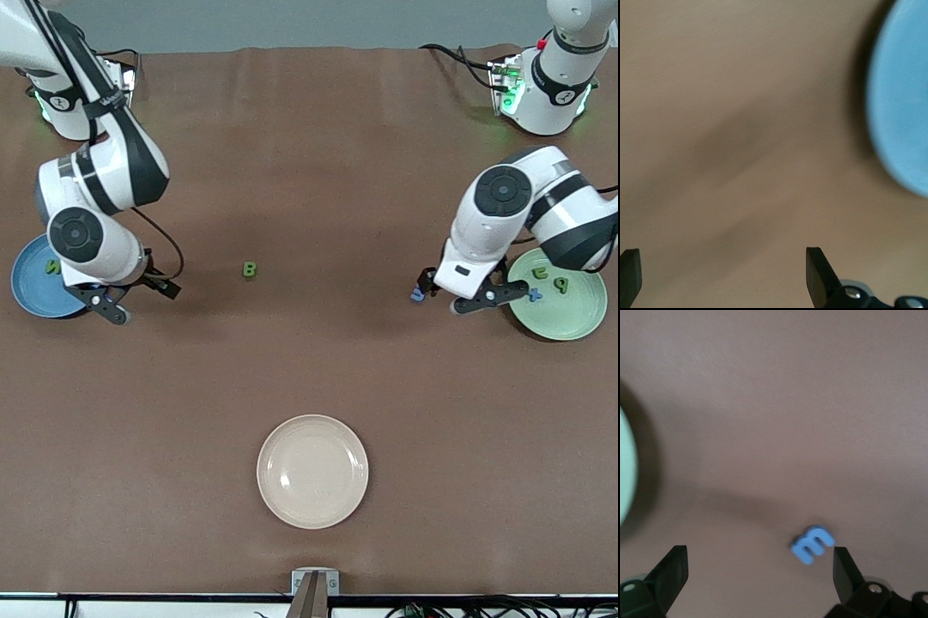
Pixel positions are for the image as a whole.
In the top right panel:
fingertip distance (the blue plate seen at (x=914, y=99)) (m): 0.187
